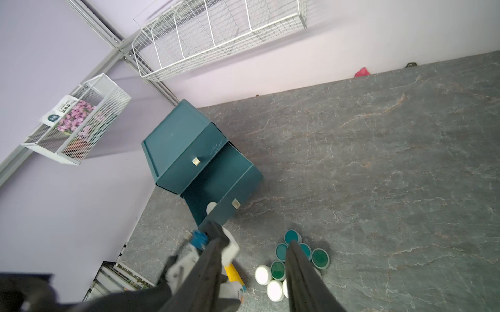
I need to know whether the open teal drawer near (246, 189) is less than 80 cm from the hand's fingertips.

yes

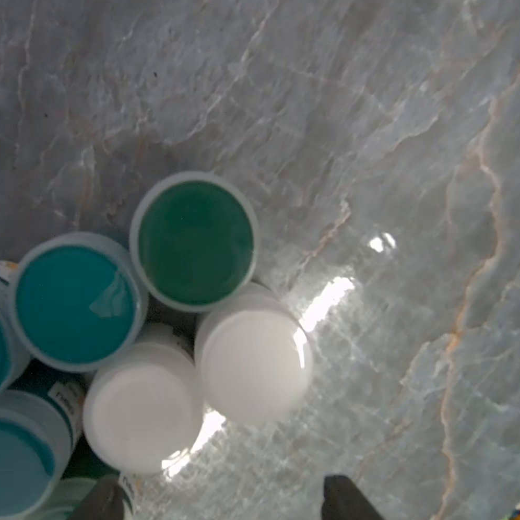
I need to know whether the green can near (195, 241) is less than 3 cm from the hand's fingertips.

no

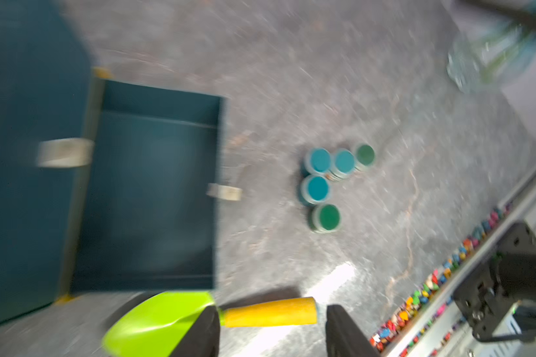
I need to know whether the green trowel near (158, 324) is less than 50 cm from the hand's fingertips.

yes

